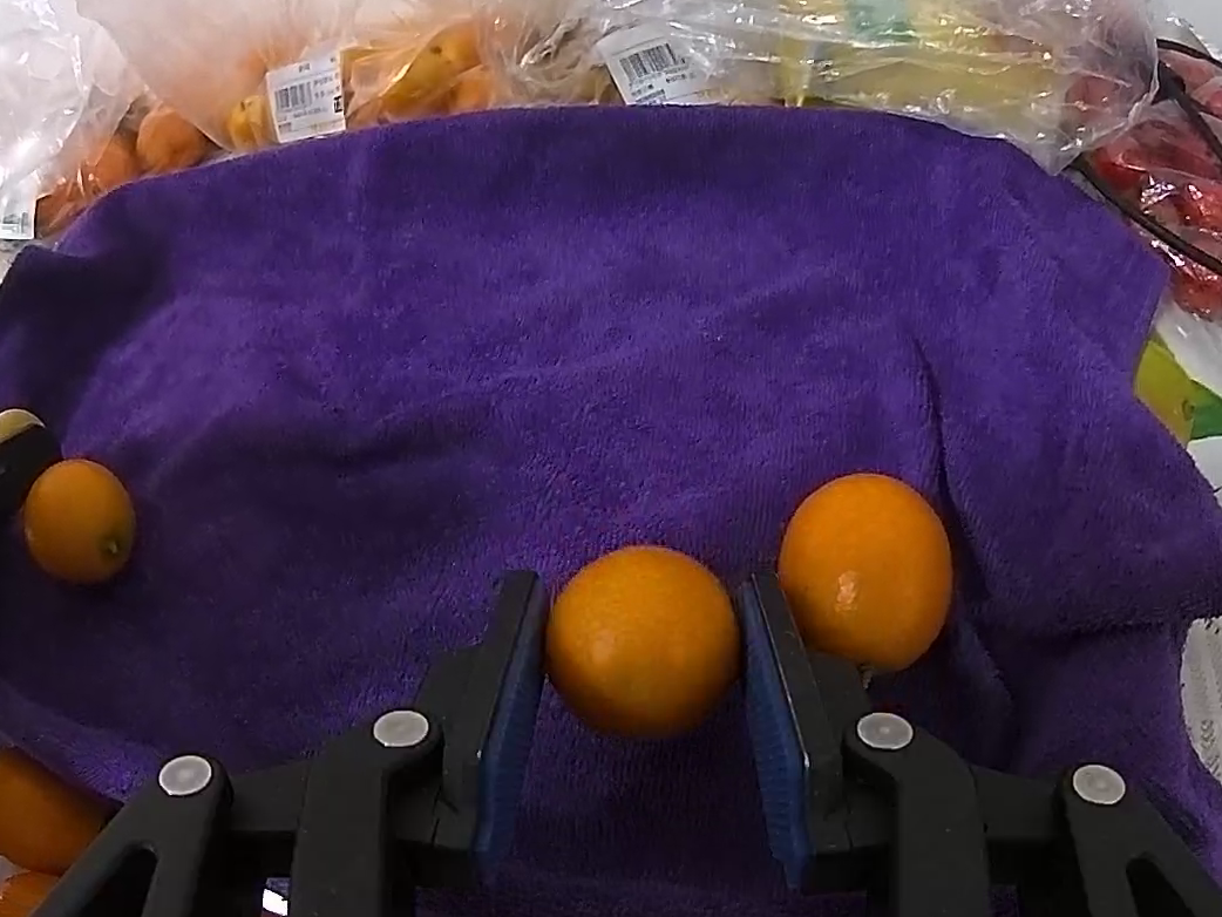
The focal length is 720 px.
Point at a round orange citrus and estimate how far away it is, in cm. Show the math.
Location: (643, 637)
Edges: (547, 642), (739, 642)
Apparent size = 739 - 547 = 192 px
Physical size ~ 2.8 cm
Distance = focal length * physical size / apparent size = 720 * 2.8 / 192 = 10.5 cm
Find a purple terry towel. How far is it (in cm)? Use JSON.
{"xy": [582, 341], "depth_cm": 19.1}
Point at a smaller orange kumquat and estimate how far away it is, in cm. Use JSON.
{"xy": [77, 520], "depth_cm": 14.0}
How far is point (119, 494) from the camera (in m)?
0.152
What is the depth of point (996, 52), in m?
0.167
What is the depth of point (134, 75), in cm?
21.8
